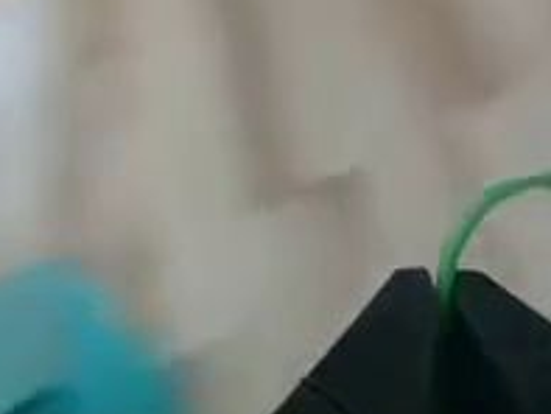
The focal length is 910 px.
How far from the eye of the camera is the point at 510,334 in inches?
3.35

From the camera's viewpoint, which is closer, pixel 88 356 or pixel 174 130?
pixel 88 356

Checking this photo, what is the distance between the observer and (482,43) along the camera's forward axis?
33.2cm

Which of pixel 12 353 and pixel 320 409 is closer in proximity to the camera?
pixel 320 409

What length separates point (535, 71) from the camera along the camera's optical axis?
0.31 metres

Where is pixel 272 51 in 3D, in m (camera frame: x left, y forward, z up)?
(0.000, 0.388, 0.067)

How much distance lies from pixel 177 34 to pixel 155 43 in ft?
0.04

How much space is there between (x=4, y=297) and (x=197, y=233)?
0.270ft

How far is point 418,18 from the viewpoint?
353 millimetres

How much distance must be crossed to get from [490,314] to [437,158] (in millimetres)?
232

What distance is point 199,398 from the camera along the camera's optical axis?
1.060ft

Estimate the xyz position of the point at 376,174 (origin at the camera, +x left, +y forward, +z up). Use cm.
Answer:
(-3.7, 32.9, 1.2)

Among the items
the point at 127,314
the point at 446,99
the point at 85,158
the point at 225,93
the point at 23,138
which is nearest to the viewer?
the point at 446,99

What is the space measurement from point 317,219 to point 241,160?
0.162 ft

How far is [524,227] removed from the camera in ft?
0.94

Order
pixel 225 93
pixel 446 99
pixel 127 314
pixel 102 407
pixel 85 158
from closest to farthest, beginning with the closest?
pixel 102 407 < pixel 446 99 < pixel 127 314 < pixel 225 93 < pixel 85 158

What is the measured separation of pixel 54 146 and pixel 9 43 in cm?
9.4

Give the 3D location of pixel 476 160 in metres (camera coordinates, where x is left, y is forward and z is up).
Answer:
(-0.070, 0.309, 0.016)

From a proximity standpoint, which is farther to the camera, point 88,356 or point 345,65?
point 345,65

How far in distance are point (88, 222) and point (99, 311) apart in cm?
10.7

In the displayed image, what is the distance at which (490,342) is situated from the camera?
0.08 m

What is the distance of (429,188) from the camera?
314 mm

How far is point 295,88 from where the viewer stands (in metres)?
0.37
